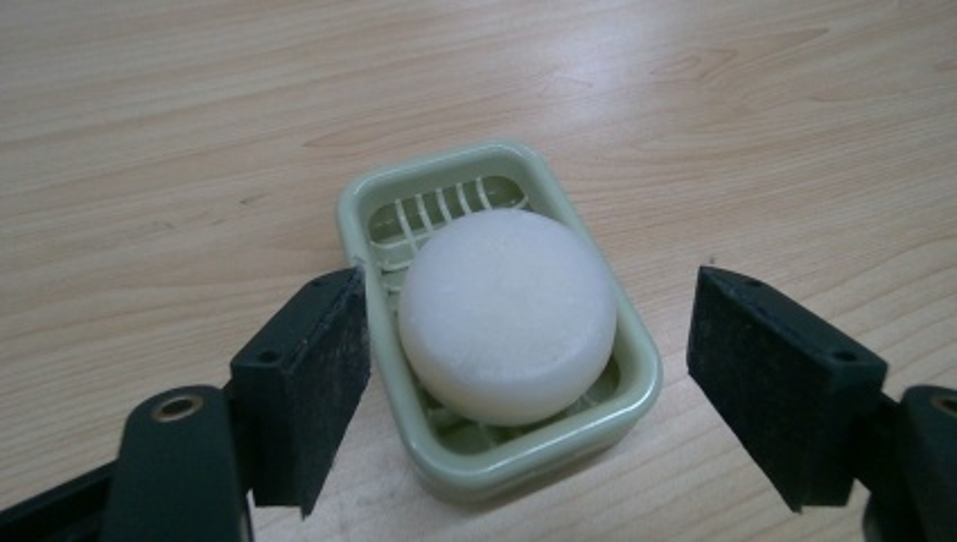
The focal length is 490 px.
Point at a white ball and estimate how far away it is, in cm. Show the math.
Location: (506, 303)
Endpoints: (400, 317), (615, 317)
Span in pixels = 615 − 400 = 215 px
Physical span ≈ 6.2 cm
Distance from the camera = focal length × physical span ÷ span in pixels = 490 × 6.2 ÷ 215 = 14.1 cm
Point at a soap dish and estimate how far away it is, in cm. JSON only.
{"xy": [477, 459], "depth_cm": 13.6}
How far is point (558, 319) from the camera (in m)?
0.14
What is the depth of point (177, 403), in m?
0.07
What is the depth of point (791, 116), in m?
0.26
